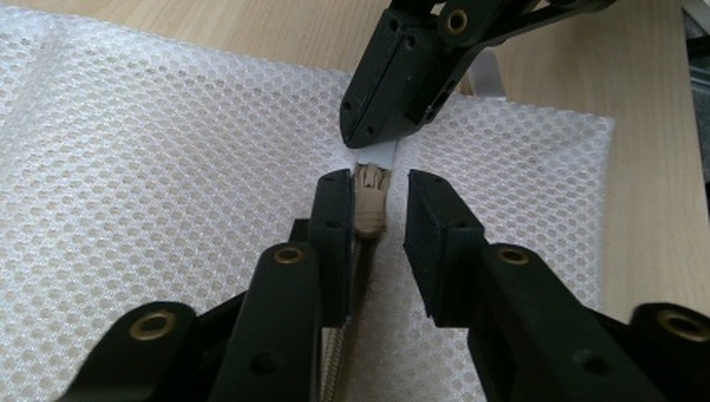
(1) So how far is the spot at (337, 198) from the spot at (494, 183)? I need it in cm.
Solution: 7.2cm.
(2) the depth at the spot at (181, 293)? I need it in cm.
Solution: 10.5cm.
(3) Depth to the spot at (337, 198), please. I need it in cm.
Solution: 8.3cm.
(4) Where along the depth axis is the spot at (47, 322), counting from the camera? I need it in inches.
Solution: 3.9in.
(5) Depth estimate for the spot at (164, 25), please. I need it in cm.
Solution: 14.1cm.
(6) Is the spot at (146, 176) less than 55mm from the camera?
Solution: No.
